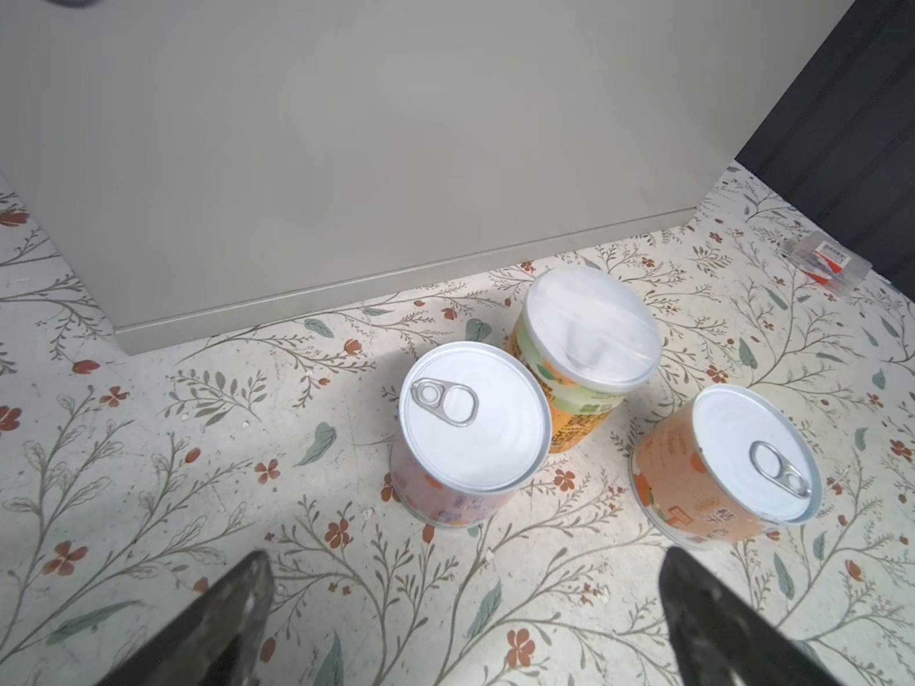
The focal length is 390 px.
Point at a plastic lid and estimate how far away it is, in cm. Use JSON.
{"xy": [593, 324], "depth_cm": 19.7}
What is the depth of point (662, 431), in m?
0.238
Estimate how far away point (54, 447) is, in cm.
19.3
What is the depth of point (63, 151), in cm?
14.7
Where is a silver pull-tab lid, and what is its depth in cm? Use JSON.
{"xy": [790, 479], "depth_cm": 20.8}
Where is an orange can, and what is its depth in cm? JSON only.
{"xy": [724, 471], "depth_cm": 19.9}
